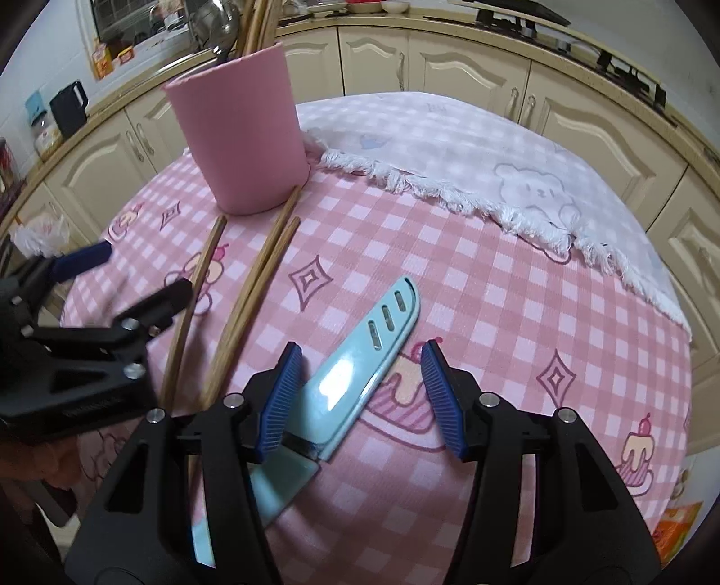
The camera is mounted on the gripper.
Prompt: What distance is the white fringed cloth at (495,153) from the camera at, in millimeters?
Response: Roughly 209 millimeters from the viewpoint.

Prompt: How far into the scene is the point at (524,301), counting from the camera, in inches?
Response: It's 5 inches away.

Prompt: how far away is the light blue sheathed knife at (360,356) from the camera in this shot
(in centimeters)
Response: Its depth is about 12 centimeters.

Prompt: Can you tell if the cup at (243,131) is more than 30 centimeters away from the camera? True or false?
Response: false

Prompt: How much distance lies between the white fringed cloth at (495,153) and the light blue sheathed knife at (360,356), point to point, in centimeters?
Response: roughly 21 centimeters

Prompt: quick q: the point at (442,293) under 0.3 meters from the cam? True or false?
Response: true

